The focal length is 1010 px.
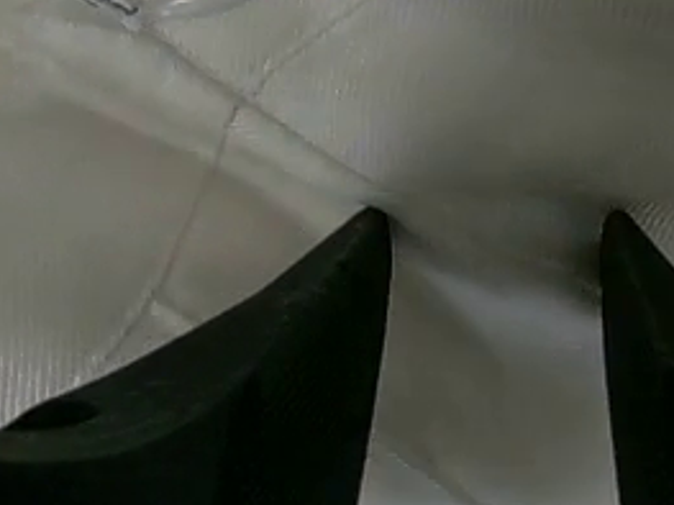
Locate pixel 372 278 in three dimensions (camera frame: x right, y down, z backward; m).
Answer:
(0.005, 0.003, -0.135)

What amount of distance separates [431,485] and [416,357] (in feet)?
0.07

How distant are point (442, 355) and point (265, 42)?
0.184 ft

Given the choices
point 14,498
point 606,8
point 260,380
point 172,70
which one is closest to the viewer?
point 14,498

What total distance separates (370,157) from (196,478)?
3.16 inches

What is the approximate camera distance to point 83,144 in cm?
16.2

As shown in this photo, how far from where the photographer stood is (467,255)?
154 mm

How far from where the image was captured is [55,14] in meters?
0.15

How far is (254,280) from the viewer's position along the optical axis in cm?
15.9

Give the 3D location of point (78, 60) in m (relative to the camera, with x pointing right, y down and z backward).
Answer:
(-0.037, -0.028, -0.153)

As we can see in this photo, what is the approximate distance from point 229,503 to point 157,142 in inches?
3.54

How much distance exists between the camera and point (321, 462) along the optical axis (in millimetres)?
108

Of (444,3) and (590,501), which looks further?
(590,501)

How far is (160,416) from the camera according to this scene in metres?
0.08

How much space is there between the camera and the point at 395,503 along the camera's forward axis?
17.0 centimetres

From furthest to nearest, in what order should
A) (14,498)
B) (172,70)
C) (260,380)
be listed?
(172,70)
(260,380)
(14,498)

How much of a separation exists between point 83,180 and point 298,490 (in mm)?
80

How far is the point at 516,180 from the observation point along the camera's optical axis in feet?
0.47

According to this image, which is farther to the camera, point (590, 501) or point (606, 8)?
point (590, 501)

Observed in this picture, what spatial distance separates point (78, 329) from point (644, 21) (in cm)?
9.6

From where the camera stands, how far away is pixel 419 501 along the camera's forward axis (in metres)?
0.17

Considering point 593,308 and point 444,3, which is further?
point 593,308

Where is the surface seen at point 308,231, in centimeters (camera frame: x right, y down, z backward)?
(-0.4, -0.3, -15.7)
